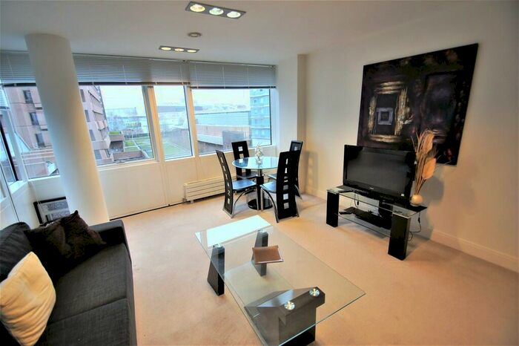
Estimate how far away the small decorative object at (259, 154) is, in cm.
348.2
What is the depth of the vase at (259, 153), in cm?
348.2
